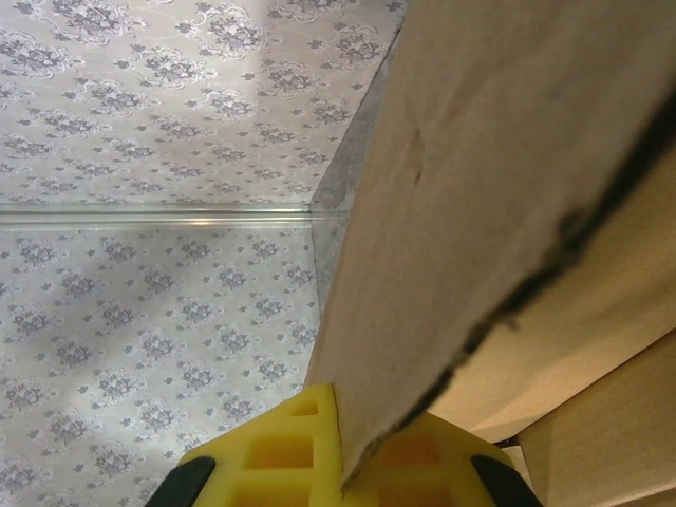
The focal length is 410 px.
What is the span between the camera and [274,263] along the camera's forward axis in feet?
2.66

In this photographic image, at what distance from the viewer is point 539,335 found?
17.5 centimetres

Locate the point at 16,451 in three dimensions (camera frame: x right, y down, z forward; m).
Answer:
(-0.486, 0.297, 0.615)

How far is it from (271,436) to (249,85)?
18.74 inches

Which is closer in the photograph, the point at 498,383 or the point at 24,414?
the point at 498,383

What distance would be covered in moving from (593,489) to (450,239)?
9.25 inches

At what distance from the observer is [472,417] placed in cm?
21.7

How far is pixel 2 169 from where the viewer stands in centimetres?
58.7

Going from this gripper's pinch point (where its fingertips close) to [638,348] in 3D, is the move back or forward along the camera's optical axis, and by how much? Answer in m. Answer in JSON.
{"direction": "forward", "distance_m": 0.096}

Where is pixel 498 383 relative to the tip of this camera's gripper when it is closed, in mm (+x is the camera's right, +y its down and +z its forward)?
(75, 27, 103)

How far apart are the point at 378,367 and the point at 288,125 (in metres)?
0.54

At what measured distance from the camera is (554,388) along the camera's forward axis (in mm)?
209

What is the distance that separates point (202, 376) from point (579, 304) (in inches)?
26.51

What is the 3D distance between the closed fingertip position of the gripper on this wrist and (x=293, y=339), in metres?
0.70

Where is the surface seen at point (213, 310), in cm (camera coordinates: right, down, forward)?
(-23.0, 10.2, 75.4)

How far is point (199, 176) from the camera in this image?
0.67 metres

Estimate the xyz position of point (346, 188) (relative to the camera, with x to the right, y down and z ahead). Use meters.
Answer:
(0.011, -0.094, 0.595)

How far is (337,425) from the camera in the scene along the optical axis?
74 mm

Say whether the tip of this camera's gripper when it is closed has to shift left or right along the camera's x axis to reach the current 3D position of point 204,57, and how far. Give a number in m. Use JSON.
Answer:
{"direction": "left", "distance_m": 0.143}

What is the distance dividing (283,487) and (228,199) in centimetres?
75.0

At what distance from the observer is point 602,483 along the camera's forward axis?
20.9cm

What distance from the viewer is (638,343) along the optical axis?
7.38 inches

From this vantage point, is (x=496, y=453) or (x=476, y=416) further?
(x=476, y=416)

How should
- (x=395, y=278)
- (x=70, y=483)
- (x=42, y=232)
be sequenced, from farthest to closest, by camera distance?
(x=42, y=232) > (x=70, y=483) > (x=395, y=278)

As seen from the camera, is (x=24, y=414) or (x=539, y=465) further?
(x=24, y=414)

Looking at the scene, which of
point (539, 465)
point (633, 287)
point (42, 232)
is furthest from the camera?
point (42, 232)

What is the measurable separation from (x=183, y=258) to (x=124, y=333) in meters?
0.16
